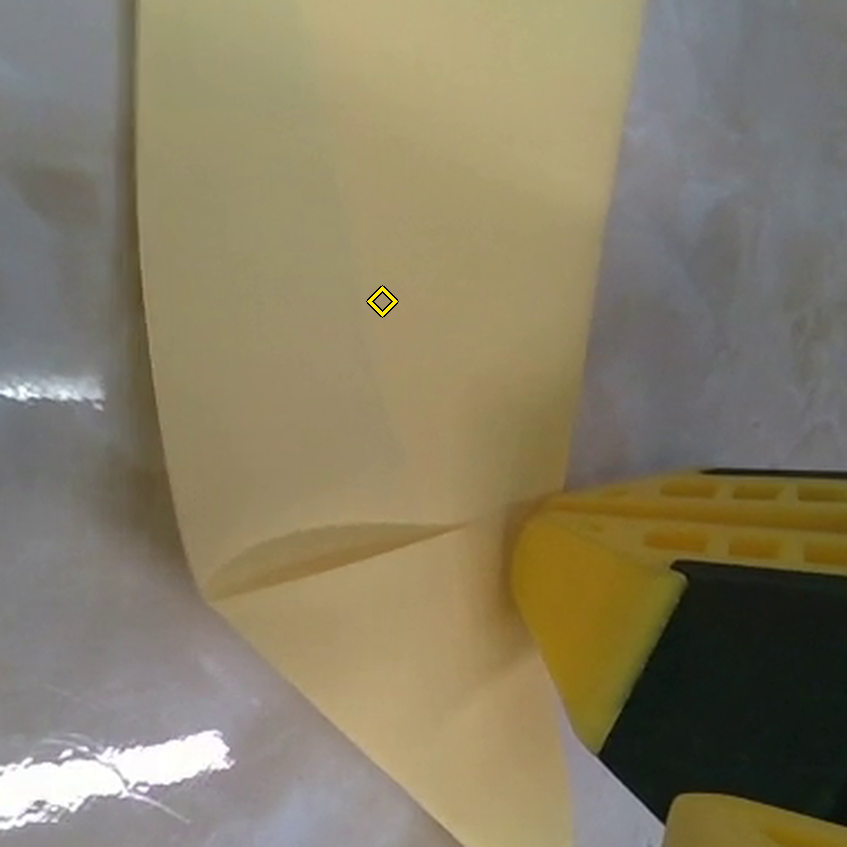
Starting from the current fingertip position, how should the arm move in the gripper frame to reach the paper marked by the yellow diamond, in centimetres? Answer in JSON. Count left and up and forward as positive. {"left_cm": -0.8, "up_cm": 4.0, "forward_cm": 7.1}
